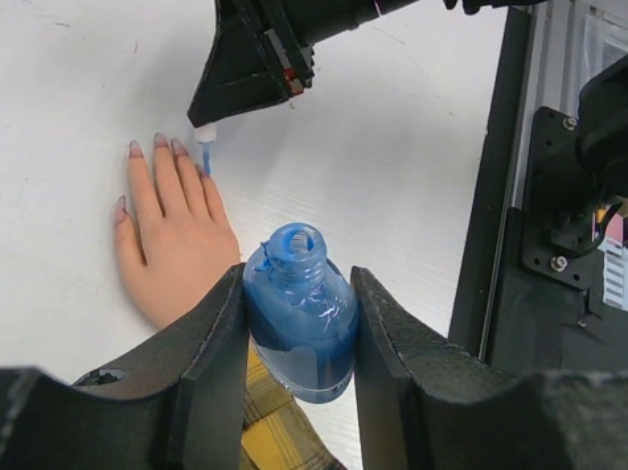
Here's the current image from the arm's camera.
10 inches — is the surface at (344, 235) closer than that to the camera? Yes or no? No
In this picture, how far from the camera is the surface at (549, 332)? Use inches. 17.6 inches from the camera.
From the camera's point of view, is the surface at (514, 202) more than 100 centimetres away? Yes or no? No
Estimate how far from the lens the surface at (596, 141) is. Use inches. It's roughly 16.1 inches from the lens.
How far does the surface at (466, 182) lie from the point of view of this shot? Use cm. The camera is 49.5 centimetres from the surface at (466, 182).
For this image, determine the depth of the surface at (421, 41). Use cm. 55.8 centimetres, roughly.
